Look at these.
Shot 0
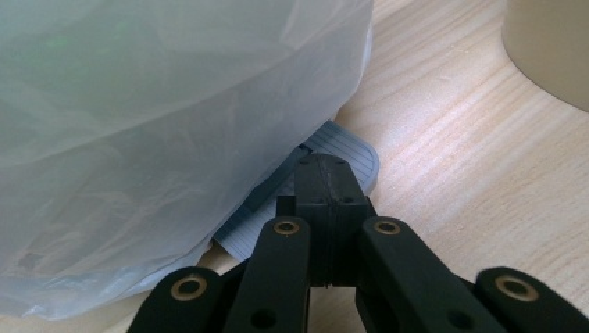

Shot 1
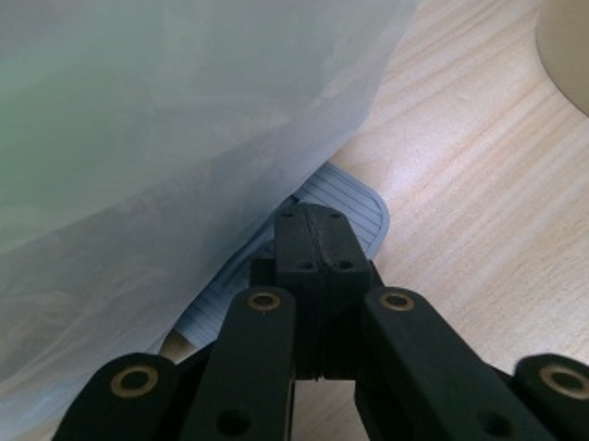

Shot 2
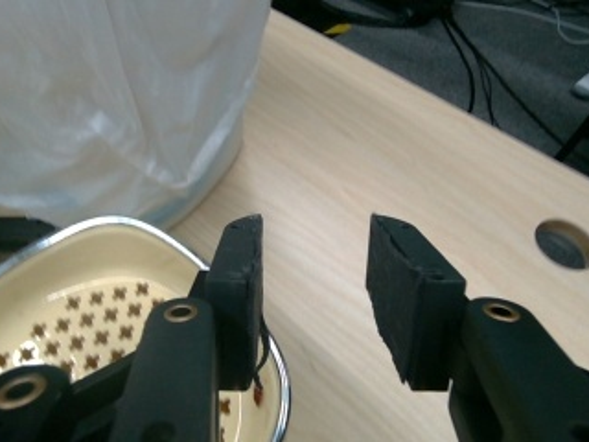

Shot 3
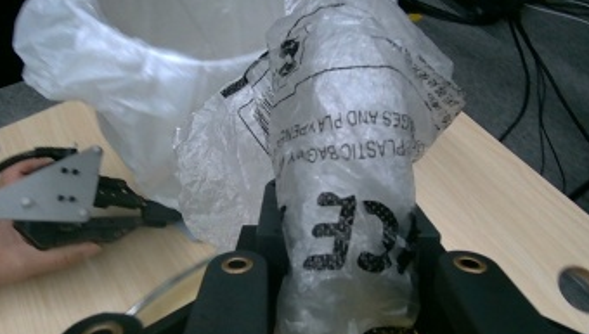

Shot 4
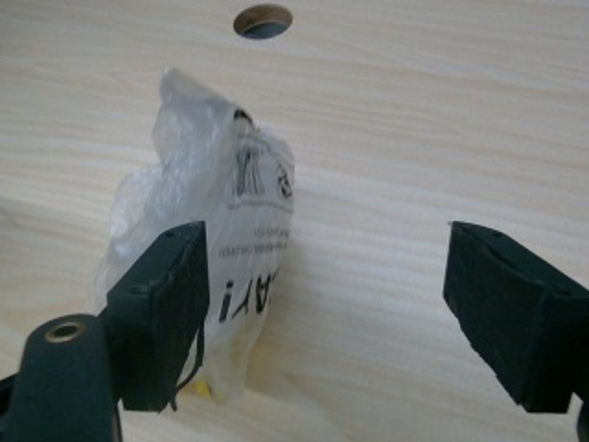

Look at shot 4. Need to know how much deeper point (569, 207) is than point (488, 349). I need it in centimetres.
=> Roughly 13.8 cm.
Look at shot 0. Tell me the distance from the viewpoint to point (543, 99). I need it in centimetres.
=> Roughly 12.9 cm.
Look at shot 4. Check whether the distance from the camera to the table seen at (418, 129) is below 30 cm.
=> Yes.
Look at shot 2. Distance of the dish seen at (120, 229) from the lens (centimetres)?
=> Roughly 20.2 cm.
